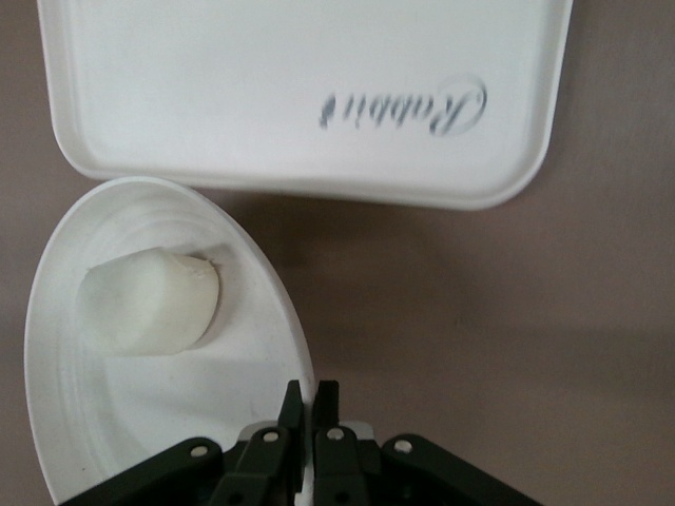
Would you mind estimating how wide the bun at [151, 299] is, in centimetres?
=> About 6.5 centimetres
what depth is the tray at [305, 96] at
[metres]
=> About 0.221 metres
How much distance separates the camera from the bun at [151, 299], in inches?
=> About 7.2 inches
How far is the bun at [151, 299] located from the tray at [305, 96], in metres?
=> About 0.131 metres
